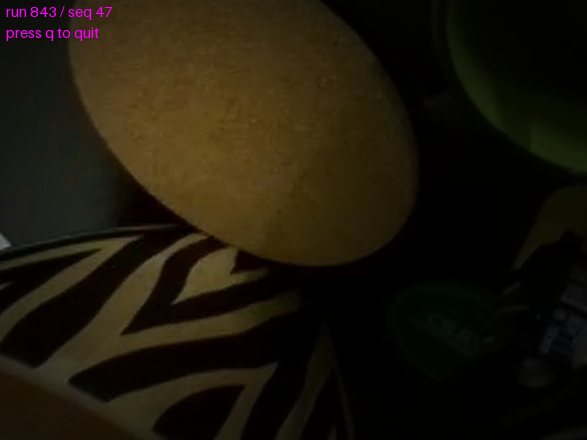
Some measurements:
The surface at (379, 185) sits 48.8cm from the camera.
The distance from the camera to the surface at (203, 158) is 53.9cm.
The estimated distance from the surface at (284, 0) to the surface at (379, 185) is 10.3cm.
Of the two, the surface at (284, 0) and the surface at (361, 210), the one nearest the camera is the surface at (284, 0).
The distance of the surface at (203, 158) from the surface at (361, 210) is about 9.1cm.
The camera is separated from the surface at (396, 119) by 45.2cm.
